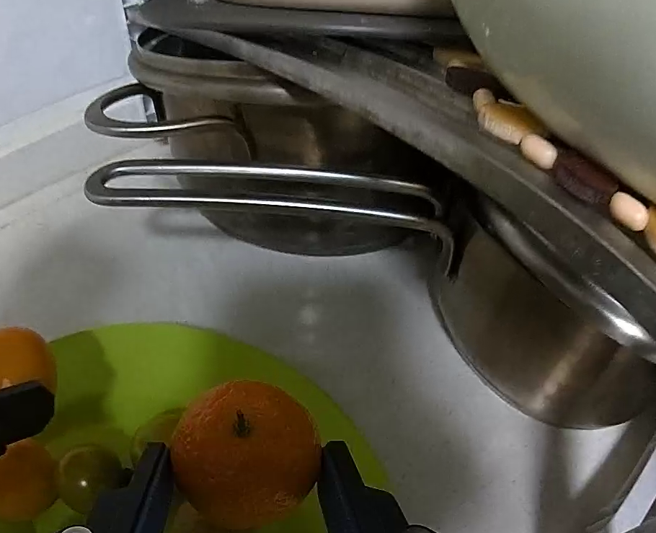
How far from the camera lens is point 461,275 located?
19.6cm

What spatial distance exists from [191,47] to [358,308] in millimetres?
159

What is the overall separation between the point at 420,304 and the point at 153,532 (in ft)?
0.61

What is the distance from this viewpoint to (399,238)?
265 millimetres

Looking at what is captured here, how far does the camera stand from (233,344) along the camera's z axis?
185 mm

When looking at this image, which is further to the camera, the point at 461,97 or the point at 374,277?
the point at 374,277

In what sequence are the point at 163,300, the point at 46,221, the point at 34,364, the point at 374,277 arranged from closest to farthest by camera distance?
the point at 34,364, the point at 163,300, the point at 374,277, the point at 46,221

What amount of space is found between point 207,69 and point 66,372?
0.15m

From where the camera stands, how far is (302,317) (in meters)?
0.23

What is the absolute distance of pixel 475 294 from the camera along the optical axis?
0.19 metres

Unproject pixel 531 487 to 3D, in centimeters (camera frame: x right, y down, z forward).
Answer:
(9.6, 9.3, 16.8)

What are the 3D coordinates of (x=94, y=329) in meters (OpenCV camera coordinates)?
(-0.108, 0.028, 0.184)

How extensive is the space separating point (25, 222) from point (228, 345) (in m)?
0.21

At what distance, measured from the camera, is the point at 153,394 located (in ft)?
0.58

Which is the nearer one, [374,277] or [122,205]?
[122,205]

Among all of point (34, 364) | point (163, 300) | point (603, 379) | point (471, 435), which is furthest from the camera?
point (163, 300)

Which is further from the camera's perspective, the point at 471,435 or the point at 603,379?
the point at 471,435

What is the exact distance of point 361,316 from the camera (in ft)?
0.75

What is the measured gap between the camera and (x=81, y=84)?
11.61 inches

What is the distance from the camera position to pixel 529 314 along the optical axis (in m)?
0.16

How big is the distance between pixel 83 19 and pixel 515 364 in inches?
14.08

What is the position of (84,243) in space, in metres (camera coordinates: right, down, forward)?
(-0.157, -0.019, 0.260)

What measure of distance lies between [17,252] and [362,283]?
0.758ft
